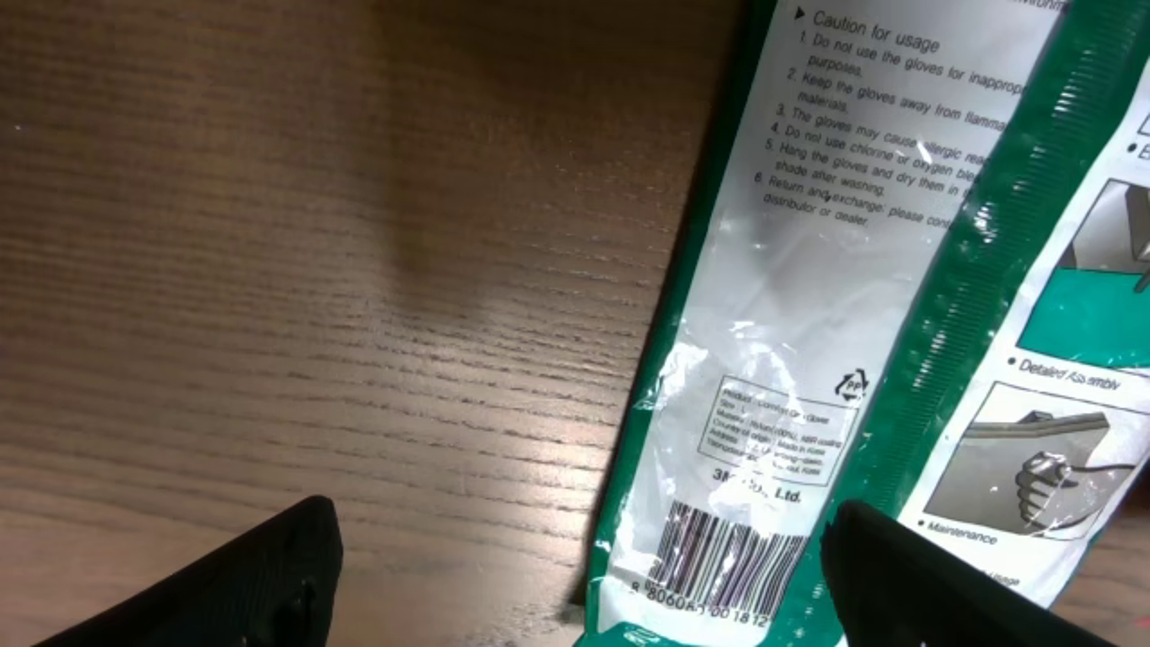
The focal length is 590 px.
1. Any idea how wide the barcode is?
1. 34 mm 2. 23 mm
1.
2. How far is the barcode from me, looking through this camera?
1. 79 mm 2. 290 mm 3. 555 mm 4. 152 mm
4.
